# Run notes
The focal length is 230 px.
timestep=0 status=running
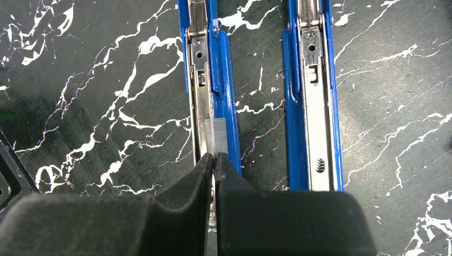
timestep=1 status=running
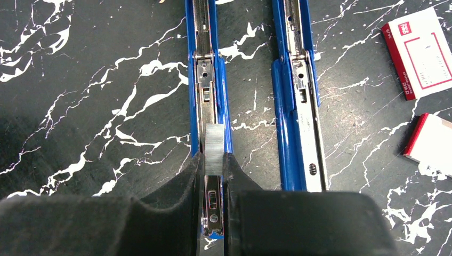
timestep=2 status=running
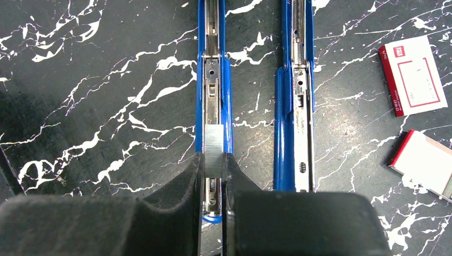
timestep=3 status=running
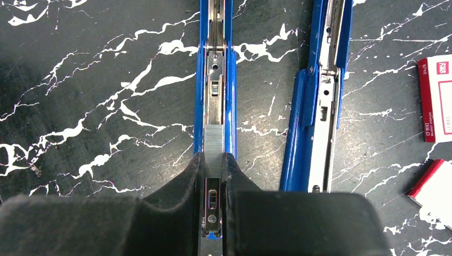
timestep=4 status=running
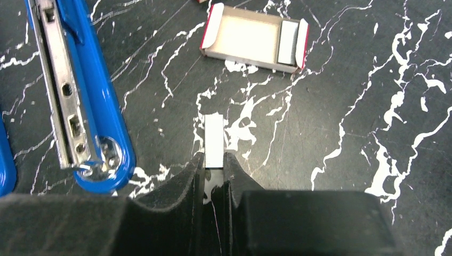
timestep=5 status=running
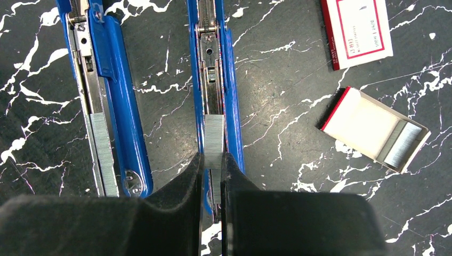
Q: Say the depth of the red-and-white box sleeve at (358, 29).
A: About 164 millimeters
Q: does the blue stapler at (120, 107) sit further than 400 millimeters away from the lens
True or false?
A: False
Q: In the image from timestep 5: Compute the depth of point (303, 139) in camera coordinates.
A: About 187 millimeters
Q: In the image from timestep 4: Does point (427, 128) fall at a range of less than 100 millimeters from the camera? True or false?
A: False
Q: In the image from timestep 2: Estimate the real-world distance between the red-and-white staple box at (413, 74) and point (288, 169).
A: About 144 millimeters
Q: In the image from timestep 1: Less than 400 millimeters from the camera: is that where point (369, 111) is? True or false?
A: True
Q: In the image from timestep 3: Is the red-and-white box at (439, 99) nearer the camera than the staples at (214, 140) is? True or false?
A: False
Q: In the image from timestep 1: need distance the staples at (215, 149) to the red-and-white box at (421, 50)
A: About 190 millimeters
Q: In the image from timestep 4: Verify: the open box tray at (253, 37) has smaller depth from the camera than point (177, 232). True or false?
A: False
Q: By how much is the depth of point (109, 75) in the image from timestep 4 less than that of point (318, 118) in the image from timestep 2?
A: 54 millimeters
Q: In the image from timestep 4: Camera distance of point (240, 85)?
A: About 167 millimeters
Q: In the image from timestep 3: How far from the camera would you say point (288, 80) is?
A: About 192 millimeters
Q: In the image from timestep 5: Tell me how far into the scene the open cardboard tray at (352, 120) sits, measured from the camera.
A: About 179 millimeters
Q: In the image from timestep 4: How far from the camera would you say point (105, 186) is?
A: About 140 millimeters
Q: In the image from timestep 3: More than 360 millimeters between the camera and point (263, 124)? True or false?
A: False
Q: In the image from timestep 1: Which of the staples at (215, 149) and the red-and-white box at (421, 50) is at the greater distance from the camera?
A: The red-and-white box
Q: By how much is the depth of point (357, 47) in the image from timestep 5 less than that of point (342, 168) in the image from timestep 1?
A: 32 millimeters
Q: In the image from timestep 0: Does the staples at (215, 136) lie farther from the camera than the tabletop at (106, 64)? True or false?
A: False
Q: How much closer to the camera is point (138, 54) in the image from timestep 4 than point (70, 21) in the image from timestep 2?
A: 67 millimeters
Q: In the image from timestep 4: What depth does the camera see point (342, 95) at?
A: About 169 millimeters
